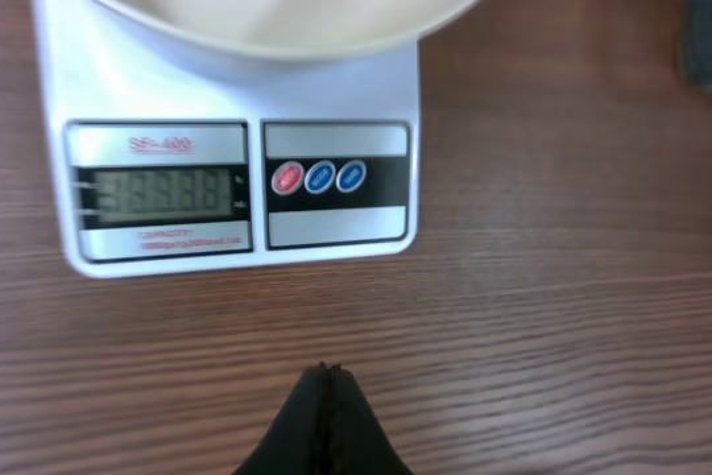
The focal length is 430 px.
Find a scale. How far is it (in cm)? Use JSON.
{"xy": [251, 172], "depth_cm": 18.1}
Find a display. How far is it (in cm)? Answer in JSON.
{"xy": [172, 193], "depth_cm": 17.4}
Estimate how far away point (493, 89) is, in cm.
23.2
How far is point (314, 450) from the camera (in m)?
0.069
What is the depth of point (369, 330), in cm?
22.4
